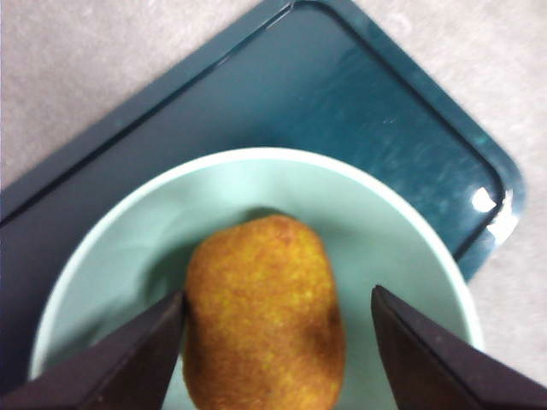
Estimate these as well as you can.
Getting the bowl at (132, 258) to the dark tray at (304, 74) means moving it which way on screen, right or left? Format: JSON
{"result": "right"}
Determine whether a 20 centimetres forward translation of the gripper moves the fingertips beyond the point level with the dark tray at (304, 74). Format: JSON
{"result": true}
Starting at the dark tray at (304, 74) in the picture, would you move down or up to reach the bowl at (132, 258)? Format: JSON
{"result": "down"}
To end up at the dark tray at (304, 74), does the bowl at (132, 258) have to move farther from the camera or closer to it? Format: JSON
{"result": "farther"}
